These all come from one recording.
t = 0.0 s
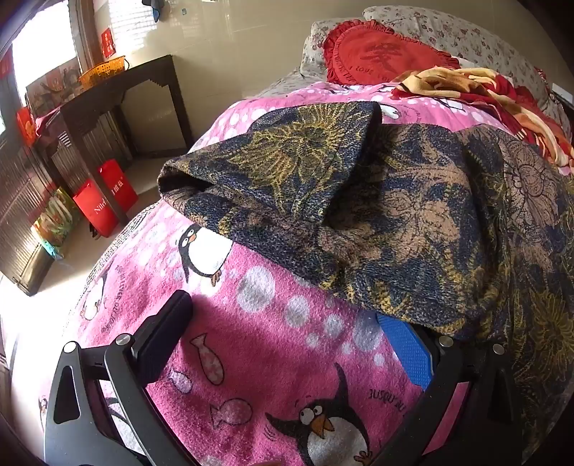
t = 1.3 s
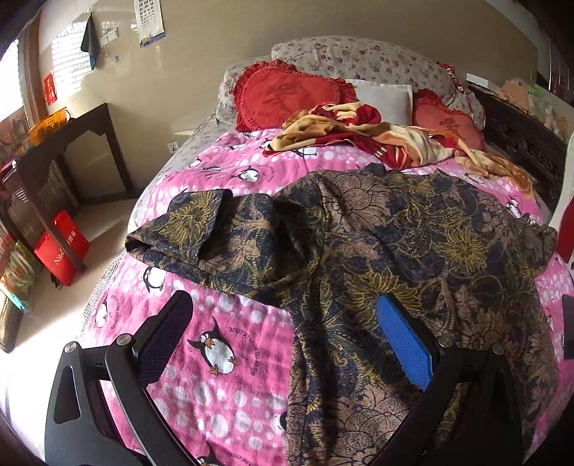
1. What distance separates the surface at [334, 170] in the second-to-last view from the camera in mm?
117
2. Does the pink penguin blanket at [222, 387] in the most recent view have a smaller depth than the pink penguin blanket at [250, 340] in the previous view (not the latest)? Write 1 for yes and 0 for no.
0
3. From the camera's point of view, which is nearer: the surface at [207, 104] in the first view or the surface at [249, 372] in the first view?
surface at [249, 372] in the first view
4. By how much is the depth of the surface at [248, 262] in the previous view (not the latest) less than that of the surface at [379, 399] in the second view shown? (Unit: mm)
33
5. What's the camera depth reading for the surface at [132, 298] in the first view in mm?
116
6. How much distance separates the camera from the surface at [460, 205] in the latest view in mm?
273
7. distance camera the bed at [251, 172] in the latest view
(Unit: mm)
360
